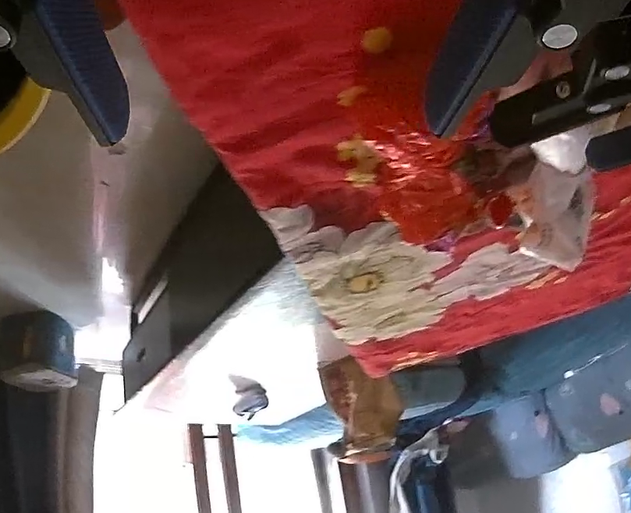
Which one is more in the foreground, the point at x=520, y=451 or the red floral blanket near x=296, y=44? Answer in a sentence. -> It looks like the red floral blanket near x=296, y=44 is nearer.
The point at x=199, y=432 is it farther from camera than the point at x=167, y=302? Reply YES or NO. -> YES
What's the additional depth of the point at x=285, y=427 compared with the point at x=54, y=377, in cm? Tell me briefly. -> Around 47 centimetres, I think.
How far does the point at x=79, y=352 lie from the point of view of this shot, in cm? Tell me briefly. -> About 200 centimetres from the camera.
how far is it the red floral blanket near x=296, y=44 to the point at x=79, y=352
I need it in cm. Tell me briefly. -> Estimated: 214 centimetres.
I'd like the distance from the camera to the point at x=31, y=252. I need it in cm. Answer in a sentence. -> It's about 129 centimetres away.
